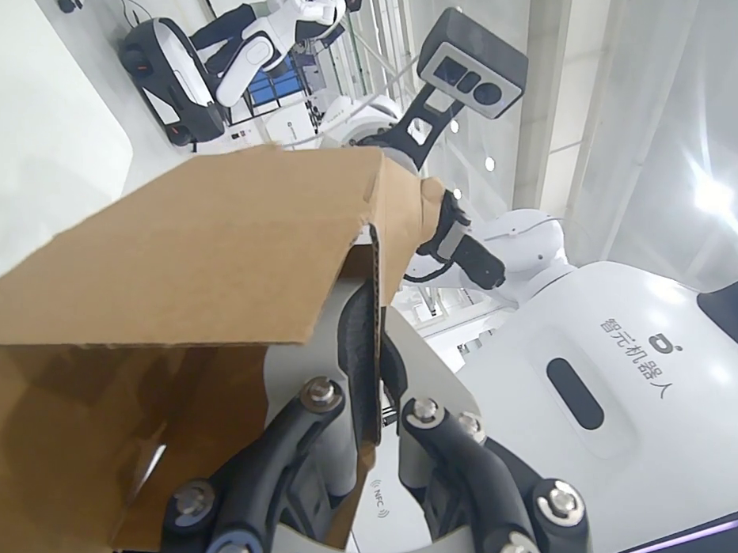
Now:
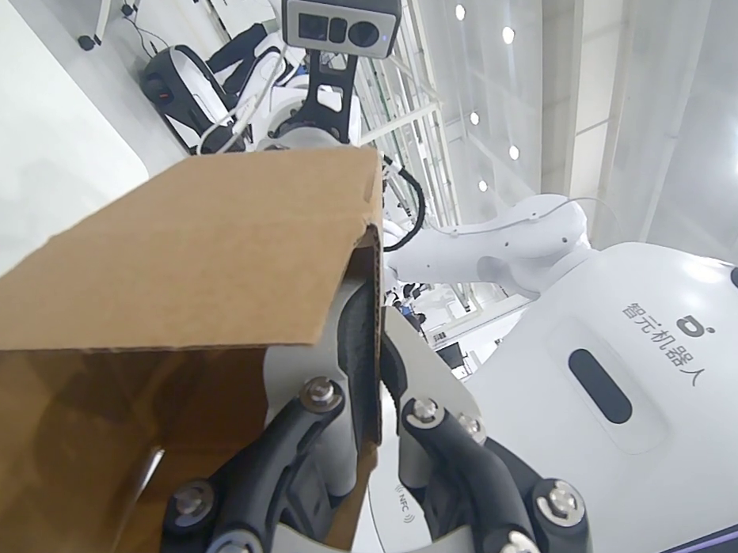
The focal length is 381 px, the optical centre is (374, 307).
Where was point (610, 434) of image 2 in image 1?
[583, 439]
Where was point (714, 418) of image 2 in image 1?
[678, 429]
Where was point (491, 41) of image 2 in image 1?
hidden
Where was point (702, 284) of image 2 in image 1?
[671, 305]
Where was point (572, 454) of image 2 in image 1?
[545, 456]
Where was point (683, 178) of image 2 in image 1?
[645, 204]
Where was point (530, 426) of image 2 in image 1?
[507, 428]
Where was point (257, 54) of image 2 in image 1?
[245, 36]
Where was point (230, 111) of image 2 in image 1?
[211, 91]
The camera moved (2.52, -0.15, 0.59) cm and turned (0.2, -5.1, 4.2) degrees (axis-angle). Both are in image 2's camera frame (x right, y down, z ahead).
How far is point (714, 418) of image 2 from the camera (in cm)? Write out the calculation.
In image 1: (678, 429)
Lens distortion: too large to triangulate
Depth: about 24.6 cm
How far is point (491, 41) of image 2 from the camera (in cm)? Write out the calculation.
In image 1: hidden, so can't triangulate
Depth: about 518.3 cm
